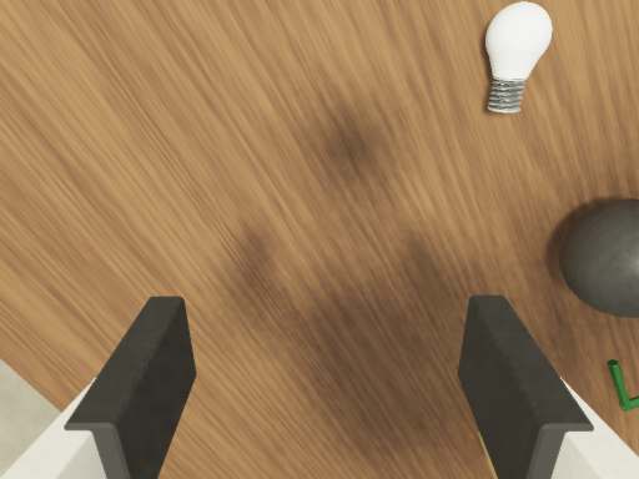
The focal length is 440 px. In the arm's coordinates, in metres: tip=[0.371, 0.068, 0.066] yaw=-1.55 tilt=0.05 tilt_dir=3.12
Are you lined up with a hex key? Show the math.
Hex key: pixel (622, 387)
Where the gripper would land: (326, 167)
Error right in the picture ≈ 0.189 m
Error up in the picture ≈ -0.147 m
Picture right, in the arm's axes = (cos(yaw), sin(yaw)) = (cos(-1.55), sin(-1.55)) = (0.021, -1.000)
Picture up, in the arm's axes = (-sin(yaw), cos(yaw)) = (1.000, 0.021)
Move = error right × picture right + error up × picture up = 0.189 × (0.021, -1.000) + (-0.147) × (1.000, 0.021) = (-0.143, -0.192) m
New position = tip + move = (0.371, 0.068) + (-0.143, -0.192) = (0.228, -0.124) m
Distance to move = √((-0.143)² + (-0.192)²) = 0.239 m
Lined up (within 0.02 m)? 0.239 ≥ 0.02, so no
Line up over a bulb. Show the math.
Bulb: pixel (514, 51)
Where the gripper would land: (326, 167)
Error right in the picture ≈ 0.075 m
Error up in the picture ≈ 0.054 m
Picture right, in the arm's axes = (cos(yaw), sin(yaw)) = (cos(-1.55), sin(-1.55)) = (0.021, -1.000)
Picture up, in the arm's axes = (-sin(yaw), cos(yaw)) = (1.000, 0.021)
Move = error right × picture right + error up × picture up = 0.075 × (0.021, -1.000) + 0.054 × (1.000, 0.021) = (0.056, -0.074) m
New position = tip + move = (0.371, 0.068) + (0.056, -0.074) = (0.427, -0.006) m
Distance to move = √(0.056² + (-0.074)²) = 0.093 m
Lined up to begin with (within 0.02 m)? 0.093 ≥ 0.02, so no
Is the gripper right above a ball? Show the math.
Ball: pixel (604, 257)
Where the gripper would land: (326, 167)
Error right in the picture ≈ 0.122 m
Error up in the picture ≈ -0.029 m
Picture right, in the arm's axes = (cos(yaw), sin(yaw)) = (cos(-1.55), sin(-1.55)) = (0.021, -1.000)
Picture up, in the arm's axes = (-sin(yaw), cos(yaw)) = (1.000, 0.021)
Move = error right × picture right + error up × picture up = 0.122 × (0.021, -1.000) + (-0.029) × (1.000, 0.021) = (-0.026, -0.123) m
New position = tip + move = (0.371, 0.068) + (-0.026, -0.123) = (0.345, -0.055) m
Distance to move = √((-0.026)² + (-0.123)²) = 0.126 m
Lined up (within 0.02 m)? 0.126 ≥ 0.02, so no
